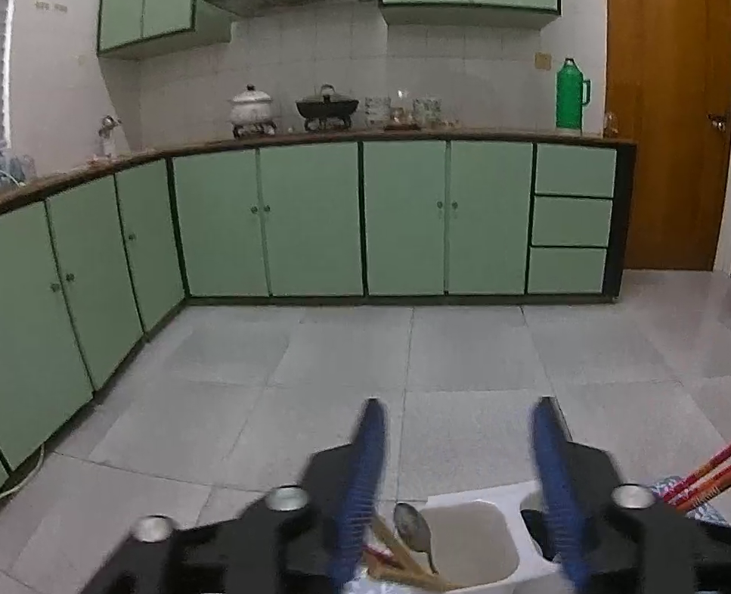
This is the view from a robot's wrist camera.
When the surface at column 363, row 31 and the surface at column 555, row 144 are compared by camera distance, the farther is the surface at column 363, row 31.
Of the surface at column 255, row 37 and the surface at column 523, row 411, the more distant from the viewpoint is the surface at column 255, row 37.
Relative to the camera, the surface at column 636, row 94 sits at a depth of 2.06 m.
